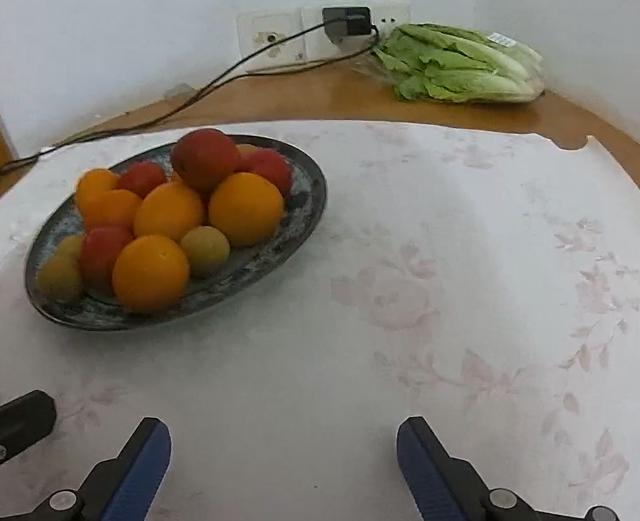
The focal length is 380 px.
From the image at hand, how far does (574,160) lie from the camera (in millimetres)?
270

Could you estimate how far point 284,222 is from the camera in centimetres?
19.6

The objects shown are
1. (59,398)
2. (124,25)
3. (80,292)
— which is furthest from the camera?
(124,25)

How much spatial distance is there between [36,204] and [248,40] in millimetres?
340

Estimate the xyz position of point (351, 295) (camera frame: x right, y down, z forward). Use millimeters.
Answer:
(14, 15, 167)

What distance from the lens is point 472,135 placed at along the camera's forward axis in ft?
0.967

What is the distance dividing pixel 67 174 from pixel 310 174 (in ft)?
0.820

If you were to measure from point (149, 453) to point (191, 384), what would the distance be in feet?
0.157

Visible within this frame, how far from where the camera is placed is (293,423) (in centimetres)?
12.4

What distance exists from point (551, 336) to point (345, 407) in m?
0.098

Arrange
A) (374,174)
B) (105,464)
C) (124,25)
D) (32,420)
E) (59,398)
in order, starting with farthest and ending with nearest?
(124,25) → (374,174) → (59,398) → (32,420) → (105,464)

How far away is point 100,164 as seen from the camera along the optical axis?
0.305m

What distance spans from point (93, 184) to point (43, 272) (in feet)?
0.232

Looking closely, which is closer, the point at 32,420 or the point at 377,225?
the point at 32,420

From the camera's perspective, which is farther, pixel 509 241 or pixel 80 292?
pixel 509 241

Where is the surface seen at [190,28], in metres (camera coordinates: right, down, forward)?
(-0.154, -0.307, 0.409)

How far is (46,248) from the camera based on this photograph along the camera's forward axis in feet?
0.613

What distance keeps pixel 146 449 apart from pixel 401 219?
16.9 centimetres

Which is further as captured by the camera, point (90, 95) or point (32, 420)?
point (90, 95)

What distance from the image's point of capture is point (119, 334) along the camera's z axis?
0.507 feet

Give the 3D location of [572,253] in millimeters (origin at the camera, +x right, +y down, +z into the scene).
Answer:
(142, -10, 183)

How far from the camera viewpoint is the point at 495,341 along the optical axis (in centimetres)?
14.6

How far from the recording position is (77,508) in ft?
0.180
